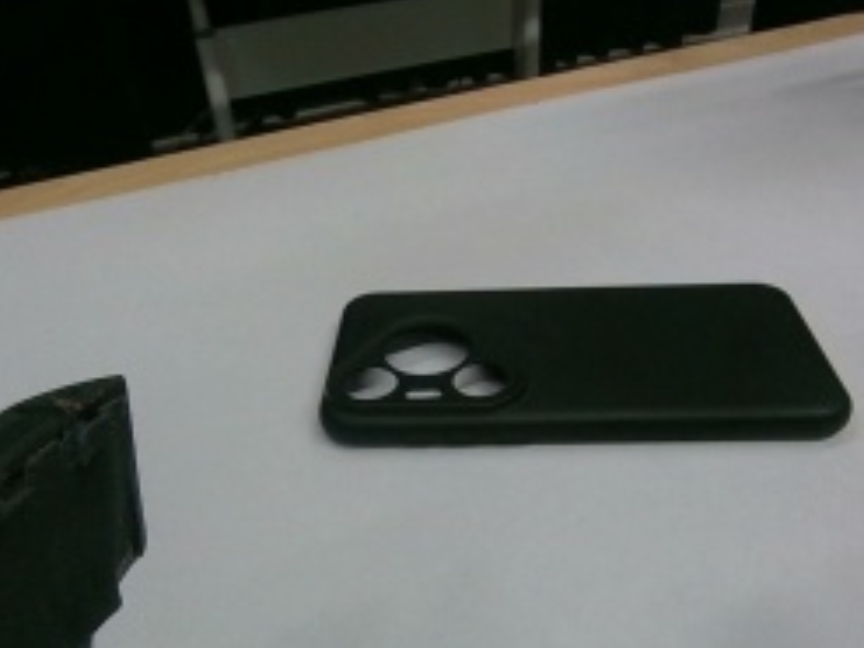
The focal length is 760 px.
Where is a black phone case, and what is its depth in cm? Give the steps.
Location: (585, 366)
Edge pixels: (329, 368), (826, 361)
Size in pixels = √((826 − 329)² + (368 − 361)²) = 497 px
True size ≈ 16.1 cm
Distance = focal length × true size / size in pixels = 760 × 16.1 / 497 = 24.6 cm
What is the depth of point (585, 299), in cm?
27.9
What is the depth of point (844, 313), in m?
0.282
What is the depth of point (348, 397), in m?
0.240
